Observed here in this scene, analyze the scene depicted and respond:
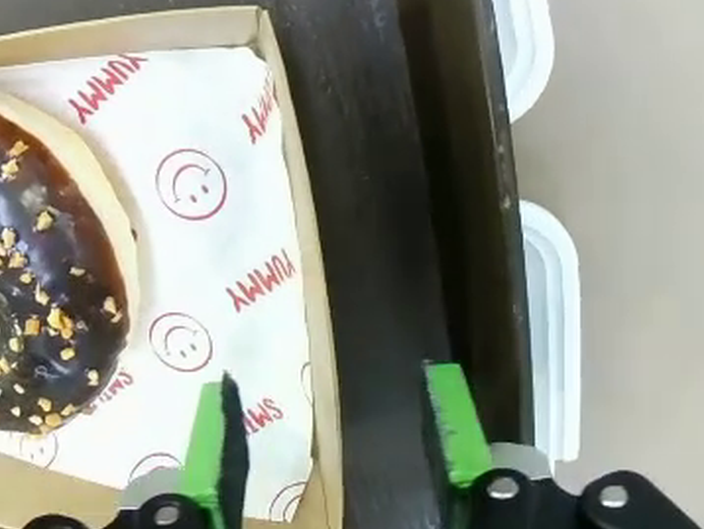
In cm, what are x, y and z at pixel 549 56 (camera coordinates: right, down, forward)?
(10.1, -10.3, 33.9)

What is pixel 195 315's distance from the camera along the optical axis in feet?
0.536

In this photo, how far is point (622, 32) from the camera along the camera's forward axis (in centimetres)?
35.8

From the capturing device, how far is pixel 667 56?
1.183 feet

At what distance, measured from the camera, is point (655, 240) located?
1.324ft

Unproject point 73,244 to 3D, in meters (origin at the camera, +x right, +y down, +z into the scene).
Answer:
(-0.058, -0.004, 0.142)

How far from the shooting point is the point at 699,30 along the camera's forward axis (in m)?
0.354

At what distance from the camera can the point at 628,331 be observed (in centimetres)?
42.8

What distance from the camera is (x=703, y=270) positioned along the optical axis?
0.410m

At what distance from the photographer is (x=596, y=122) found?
378 millimetres

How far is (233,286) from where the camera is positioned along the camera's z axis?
0.159 m

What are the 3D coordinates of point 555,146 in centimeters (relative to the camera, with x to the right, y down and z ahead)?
(11.5, -6.4, 38.5)

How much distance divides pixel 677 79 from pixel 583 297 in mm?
141
